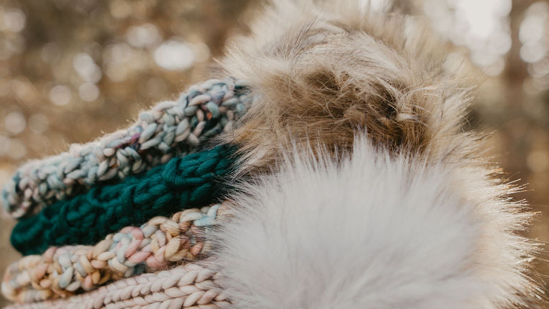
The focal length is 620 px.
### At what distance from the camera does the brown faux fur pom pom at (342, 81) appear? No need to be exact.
316 mm

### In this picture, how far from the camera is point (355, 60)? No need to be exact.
317 mm

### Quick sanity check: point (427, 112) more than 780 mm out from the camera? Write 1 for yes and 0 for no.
0

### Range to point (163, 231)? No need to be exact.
341 mm

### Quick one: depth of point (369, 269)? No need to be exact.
293 mm

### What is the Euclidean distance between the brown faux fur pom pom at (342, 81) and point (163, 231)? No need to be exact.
125 mm

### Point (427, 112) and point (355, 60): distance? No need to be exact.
47 mm

